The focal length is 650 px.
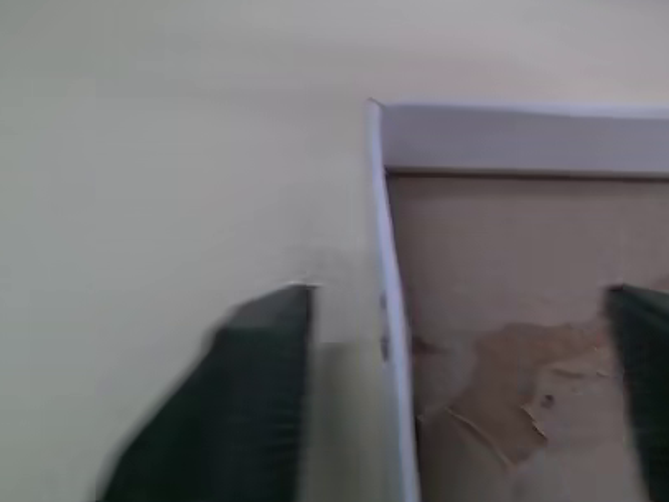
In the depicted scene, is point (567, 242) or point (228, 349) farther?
point (567, 242)

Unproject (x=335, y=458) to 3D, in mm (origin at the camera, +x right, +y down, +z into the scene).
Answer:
(0, 30, 93)

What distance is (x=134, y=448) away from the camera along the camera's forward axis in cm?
7.0

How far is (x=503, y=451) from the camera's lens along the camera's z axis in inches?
4.15

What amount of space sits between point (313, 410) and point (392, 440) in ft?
0.042

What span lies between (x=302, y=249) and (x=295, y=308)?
25 millimetres

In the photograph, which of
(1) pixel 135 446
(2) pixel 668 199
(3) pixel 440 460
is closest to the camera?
(1) pixel 135 446

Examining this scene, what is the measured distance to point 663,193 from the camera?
145 millimetres

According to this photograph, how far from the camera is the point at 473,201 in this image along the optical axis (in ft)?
0.440

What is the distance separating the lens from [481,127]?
12.8cm

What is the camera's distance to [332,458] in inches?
3.66

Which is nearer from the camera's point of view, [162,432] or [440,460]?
[162,432]

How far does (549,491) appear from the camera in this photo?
101mm

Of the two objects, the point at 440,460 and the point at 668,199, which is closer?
the point at 440,460

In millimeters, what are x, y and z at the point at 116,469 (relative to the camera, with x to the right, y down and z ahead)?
(-22, 23, 69)

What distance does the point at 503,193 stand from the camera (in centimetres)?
13.7

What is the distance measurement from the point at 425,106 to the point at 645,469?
7.5 cm

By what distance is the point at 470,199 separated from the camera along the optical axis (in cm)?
13.4

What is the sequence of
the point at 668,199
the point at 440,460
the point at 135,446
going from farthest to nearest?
the point at 668,199 > the point at 440,460 > the point at 135,446

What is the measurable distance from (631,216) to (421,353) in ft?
0.208

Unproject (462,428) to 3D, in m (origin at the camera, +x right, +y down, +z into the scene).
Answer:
(0.021, 0.030, 0.107)

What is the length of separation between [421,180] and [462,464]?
2.33 inches
